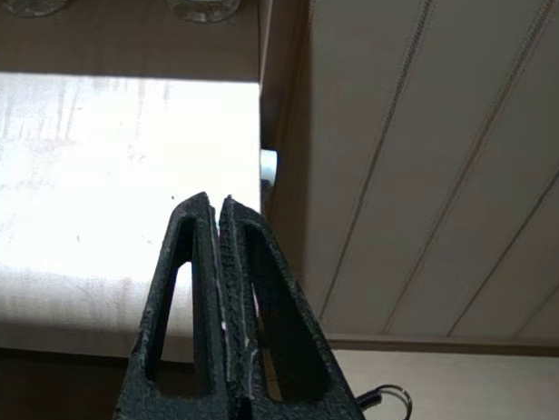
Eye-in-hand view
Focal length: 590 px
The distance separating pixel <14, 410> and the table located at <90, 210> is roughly 76.6 cm.
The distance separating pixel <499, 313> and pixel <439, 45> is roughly 64.0 cm.
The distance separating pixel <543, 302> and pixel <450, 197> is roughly 37.2 cm.
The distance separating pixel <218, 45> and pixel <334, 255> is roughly 51.6 cm.
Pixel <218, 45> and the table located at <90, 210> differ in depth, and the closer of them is the table located at <90, 210>.
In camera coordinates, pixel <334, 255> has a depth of 95.3 cm.
